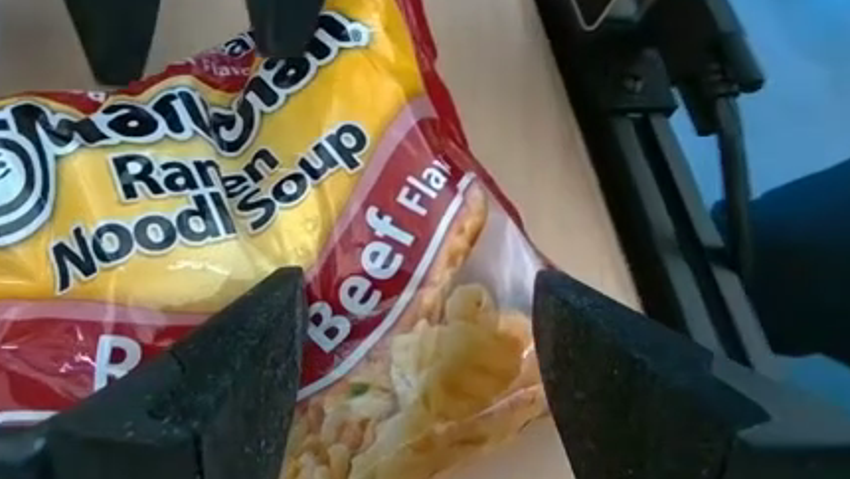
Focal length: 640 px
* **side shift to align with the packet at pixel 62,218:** 5.7 cm to the left
